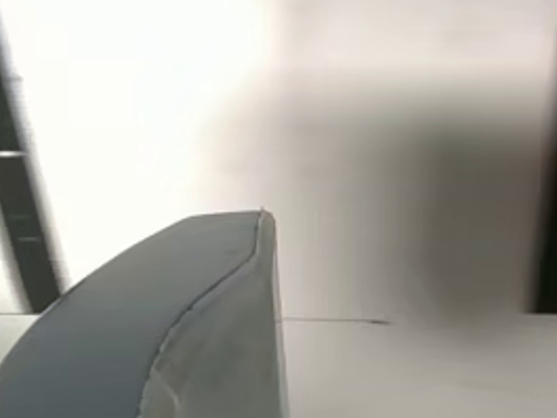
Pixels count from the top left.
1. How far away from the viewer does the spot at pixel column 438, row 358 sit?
30.6 centimeters or so.
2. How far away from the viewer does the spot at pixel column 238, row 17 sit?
24.9 centimeters or so.
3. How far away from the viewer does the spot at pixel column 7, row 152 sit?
27.9 centimeters or so.
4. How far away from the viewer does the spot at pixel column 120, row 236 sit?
29.1 centimeters or so.
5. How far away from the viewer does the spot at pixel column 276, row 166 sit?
27.3 centimeters or so.
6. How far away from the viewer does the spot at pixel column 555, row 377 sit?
30.6 centimeters or so.
